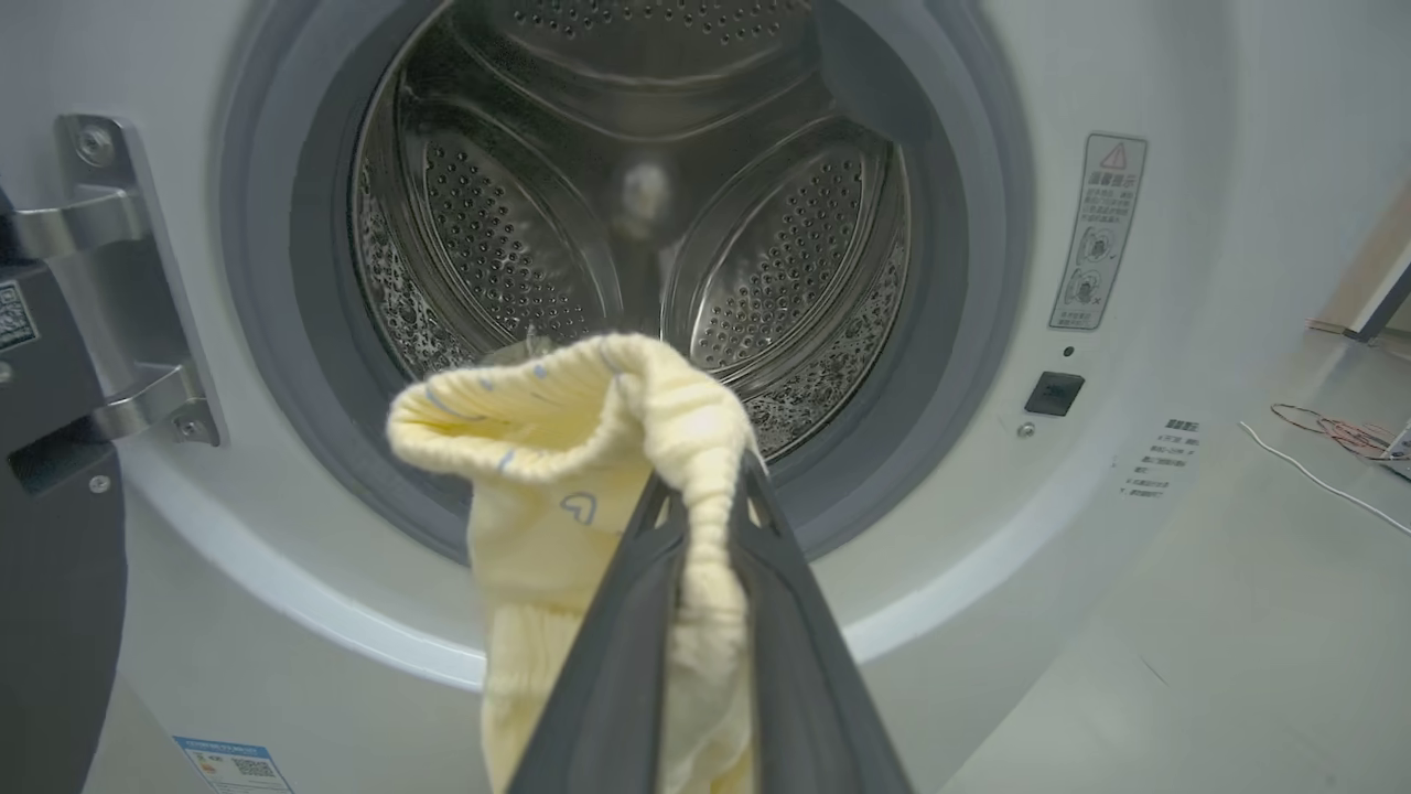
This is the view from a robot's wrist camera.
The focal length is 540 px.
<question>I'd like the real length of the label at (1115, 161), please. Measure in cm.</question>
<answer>8.3 cm</answer>
